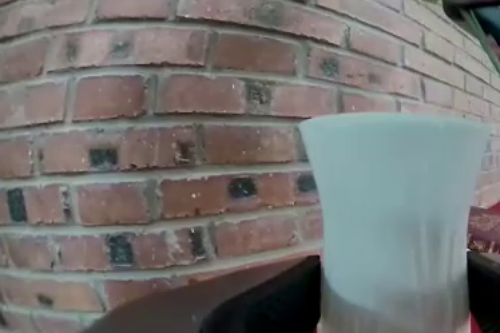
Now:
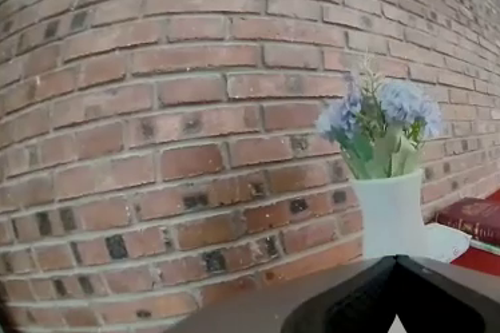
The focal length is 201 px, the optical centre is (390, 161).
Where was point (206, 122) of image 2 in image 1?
[138, 45]
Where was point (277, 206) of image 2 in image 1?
[210, 183]
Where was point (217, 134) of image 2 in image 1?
[147, 63]
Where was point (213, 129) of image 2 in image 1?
[144, 55]
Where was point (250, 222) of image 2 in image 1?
[168, 201]
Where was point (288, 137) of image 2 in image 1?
[243, 81]
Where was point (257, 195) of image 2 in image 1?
[182, 162]
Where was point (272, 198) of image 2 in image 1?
[203, 170]
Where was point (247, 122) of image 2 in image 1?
[191, 51]
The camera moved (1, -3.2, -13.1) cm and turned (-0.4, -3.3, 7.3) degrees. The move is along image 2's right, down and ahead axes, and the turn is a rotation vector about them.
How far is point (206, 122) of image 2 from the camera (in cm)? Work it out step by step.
Same point in image 1: (138, 45)
Lens distortion: too large to triangulate
Estimated depth ≈ 25.9 cm
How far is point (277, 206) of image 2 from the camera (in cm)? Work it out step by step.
Same point in image 1: (210, 183)
Lens distortion: too large to triangulate
Estimated depth ≈ 33.1 cm
